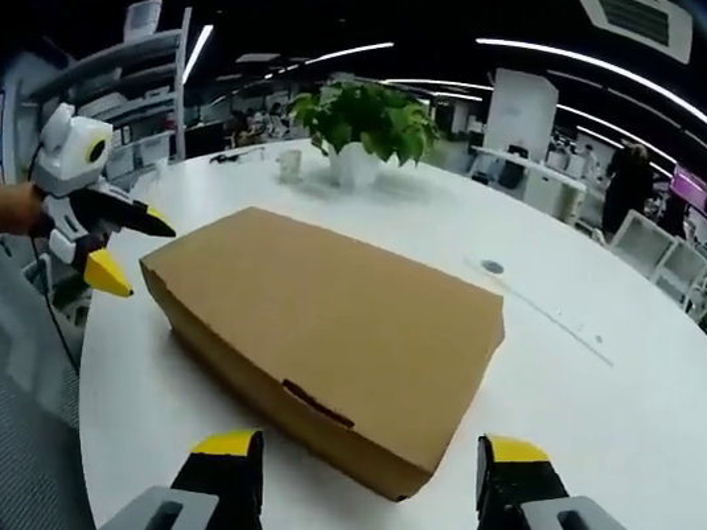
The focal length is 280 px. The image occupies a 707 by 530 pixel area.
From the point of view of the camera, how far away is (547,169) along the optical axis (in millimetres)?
2580

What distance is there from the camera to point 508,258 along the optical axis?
0.460 m

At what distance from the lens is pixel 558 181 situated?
88.59 inches

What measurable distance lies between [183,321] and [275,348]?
0.373 ft

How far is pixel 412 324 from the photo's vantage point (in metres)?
0.155

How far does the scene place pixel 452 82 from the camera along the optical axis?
490.6 centimetres

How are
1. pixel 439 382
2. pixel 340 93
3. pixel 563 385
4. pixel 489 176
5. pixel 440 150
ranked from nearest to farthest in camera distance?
pixel 439 382 < pixel 563 385 < pixel 340 93 < pixel 489 176 < pixel 440 150

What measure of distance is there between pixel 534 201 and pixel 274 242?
3129 mm

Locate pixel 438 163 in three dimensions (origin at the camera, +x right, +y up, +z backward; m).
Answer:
(1.459, 1.846, -4.590)

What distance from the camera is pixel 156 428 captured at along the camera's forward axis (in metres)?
0.165

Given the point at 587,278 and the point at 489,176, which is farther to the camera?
the point at 489,176

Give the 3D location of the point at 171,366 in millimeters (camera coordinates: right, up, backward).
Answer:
(-186, -94, -224)

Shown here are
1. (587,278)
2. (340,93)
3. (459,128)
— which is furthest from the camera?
(459,128)

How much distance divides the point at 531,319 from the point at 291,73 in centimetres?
705.4

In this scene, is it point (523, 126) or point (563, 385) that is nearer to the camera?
point (563, 385)

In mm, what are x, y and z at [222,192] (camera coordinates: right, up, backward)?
(-360, 210, -699)

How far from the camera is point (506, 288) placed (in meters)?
0.372

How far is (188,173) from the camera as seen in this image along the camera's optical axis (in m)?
0.980

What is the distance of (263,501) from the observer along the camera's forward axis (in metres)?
0.132

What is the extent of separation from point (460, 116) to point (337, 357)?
249.84 inches

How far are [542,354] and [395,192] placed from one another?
1.850 feet

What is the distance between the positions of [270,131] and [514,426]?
20.095 feet
